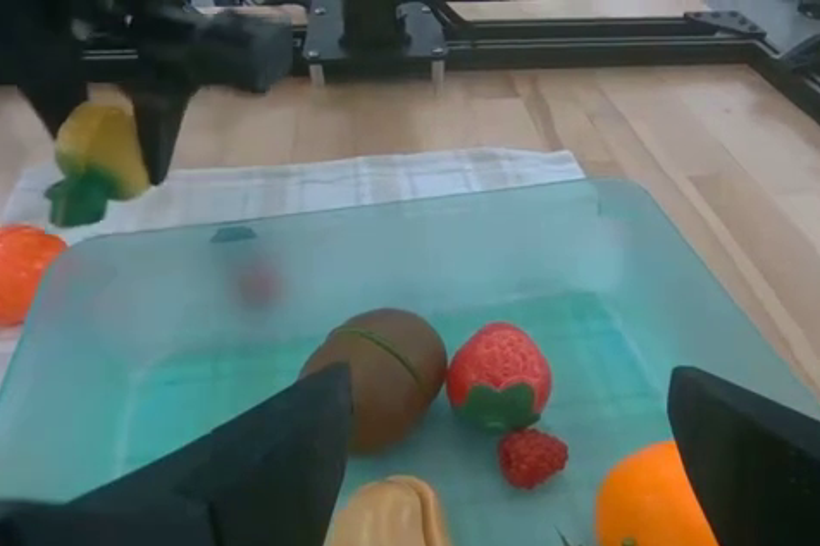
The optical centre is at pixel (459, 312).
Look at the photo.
(1) quick one: x, y, z of the brown kiwi from the camera in meters? axes x right, y down, z forward.
Solution: (-0.030, 0.026, 0.214)
